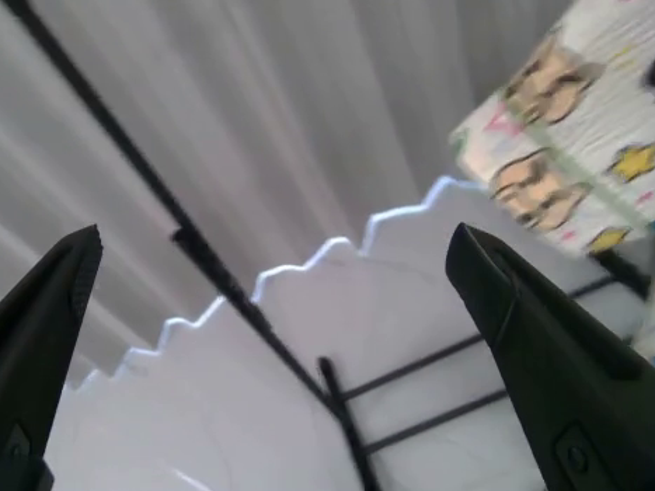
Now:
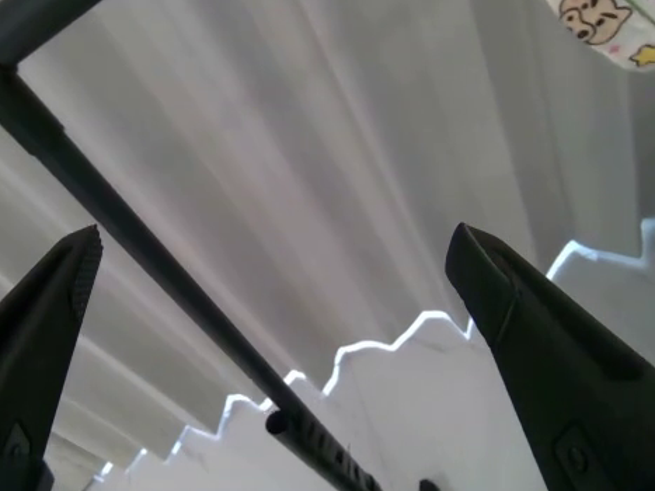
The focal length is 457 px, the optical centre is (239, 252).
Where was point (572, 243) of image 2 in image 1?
[445, 177]
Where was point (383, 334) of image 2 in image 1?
[297, 258]
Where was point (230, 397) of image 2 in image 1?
[168, 321]
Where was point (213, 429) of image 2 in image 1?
[154, 347]
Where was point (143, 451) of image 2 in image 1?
[95, 371]
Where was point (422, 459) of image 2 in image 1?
[322, 344]
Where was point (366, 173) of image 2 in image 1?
[273, 109]
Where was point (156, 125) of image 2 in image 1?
[97, 61]
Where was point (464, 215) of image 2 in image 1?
[355, 148]
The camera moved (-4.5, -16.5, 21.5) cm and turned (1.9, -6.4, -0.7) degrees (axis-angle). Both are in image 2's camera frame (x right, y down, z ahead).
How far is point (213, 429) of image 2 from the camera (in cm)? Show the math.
Match in image 1: (154, 347)
Lens distortion: small
With the camera's turn undone = (154, 347) rotated by (-1.9, 6.4, 0.7) degrees = (204, 361)
Shift in y = 361 - 429 = -68 px
Pixels from centre = 361 - 252 = 109 px
Depth = (focal length · move down - pixels from centre · move ahead) / shift = (457 · (-16.5) - 109 · 21.5) / (-68) = (-7540.5 - 2343.5) / (-68) = -9884 / (-68) = 145.4 cm
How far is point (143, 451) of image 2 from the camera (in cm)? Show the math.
Match in image 1: (95, 371)
Lens distortion: small
With the camera's turn undone = (95, 371) rotated by (-1.9, 6.4, 0.7) degrees = (147, 382)
Shift in y = 382 - 451 = -69 px
Pixels from centre = 382 - 252 = 130 px
Depth = (focal length · move down - pixels from centre · move ahead) / shift = (457 · (-16.5) - 130 · 21.5) / (-69) = (-7540.5 - 2795) / (-69) = -10335.5 / (-69) = 149.8 cm
